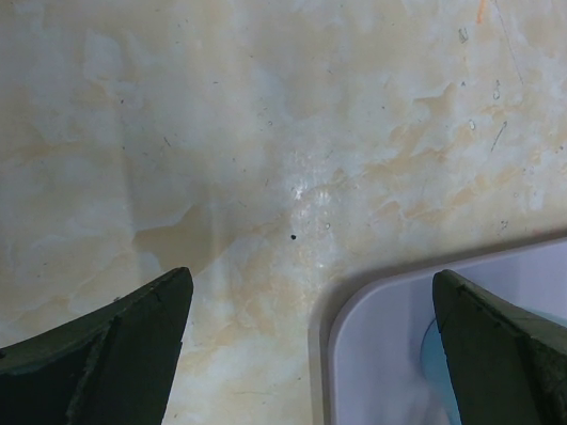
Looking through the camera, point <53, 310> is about 170 mm away.
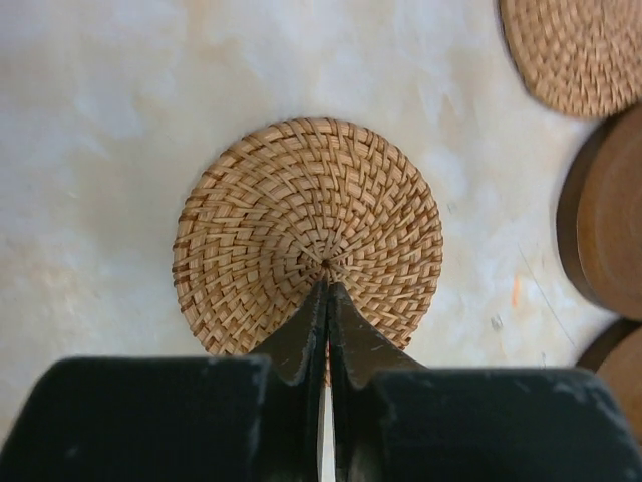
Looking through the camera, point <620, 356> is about 196 mm away.
